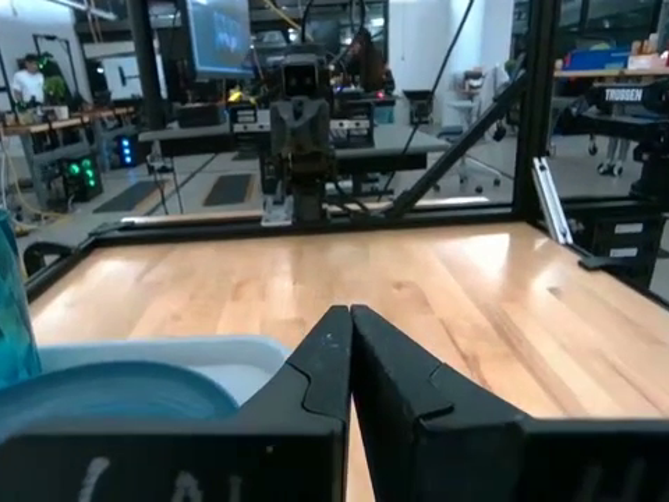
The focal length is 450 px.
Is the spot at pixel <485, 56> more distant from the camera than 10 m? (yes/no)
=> No.
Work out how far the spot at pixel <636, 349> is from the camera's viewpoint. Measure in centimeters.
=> Roughly 42.0 cm from the viewpoint.
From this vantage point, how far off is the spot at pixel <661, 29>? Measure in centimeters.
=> It's roughly 454.6 cm from the lens.
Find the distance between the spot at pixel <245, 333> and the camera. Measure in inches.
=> Close to 18.4 in.
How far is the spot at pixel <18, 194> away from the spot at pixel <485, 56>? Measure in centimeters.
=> Around 511.6 cm, point to point.
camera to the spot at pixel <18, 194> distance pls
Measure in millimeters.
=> Roughly 4054 mm from the viewpoint.
